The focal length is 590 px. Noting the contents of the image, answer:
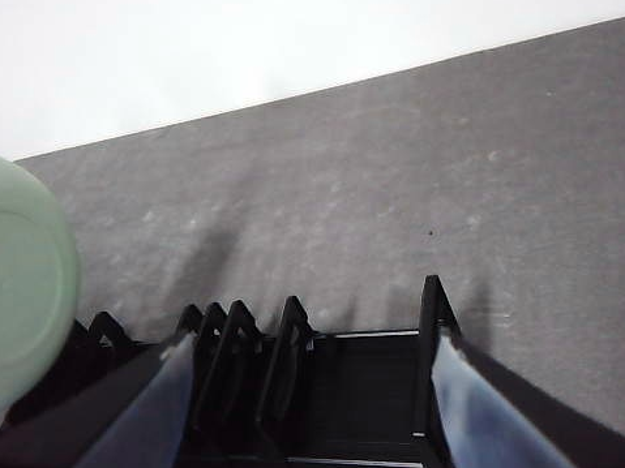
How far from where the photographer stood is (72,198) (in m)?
0.855

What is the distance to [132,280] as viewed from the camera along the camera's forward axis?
0.671 metres

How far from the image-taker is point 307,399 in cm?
46.4

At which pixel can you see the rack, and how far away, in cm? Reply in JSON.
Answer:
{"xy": [356, 403], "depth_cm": 44.7}

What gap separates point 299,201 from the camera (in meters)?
0.653

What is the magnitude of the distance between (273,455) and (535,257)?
0.851 ft

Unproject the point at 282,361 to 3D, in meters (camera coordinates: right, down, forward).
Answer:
(-0.022, 0.093, 0.429)

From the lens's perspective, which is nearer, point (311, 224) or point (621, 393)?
point (621, 393)

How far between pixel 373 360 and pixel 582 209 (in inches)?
8.59

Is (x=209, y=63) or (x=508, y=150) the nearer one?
(x=508, y=150)

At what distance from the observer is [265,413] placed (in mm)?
391

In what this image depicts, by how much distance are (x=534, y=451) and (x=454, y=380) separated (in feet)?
0.093

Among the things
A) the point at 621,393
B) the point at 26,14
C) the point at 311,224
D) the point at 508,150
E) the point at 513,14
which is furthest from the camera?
the point at 26,14

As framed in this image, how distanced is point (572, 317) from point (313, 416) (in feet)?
0.678

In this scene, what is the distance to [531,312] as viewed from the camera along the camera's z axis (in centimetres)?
45.0

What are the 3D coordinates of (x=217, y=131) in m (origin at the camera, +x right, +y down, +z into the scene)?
(-0.135, -0.146, 0.834)

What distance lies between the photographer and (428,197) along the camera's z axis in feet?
1.898

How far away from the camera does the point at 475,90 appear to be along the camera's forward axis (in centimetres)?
66.7
